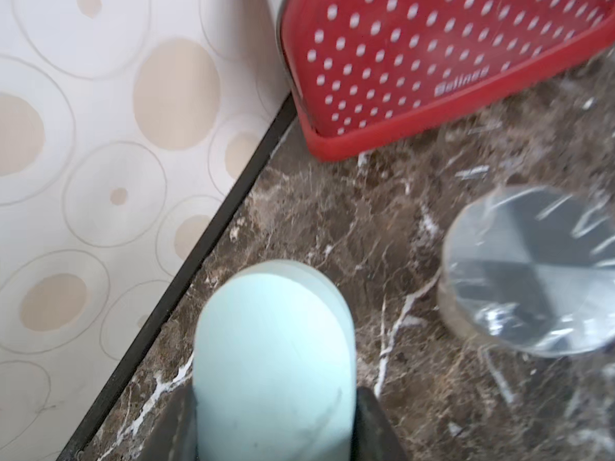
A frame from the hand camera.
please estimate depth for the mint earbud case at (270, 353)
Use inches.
3.3 inches

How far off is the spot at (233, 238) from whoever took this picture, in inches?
15.1 inches

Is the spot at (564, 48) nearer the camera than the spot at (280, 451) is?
no

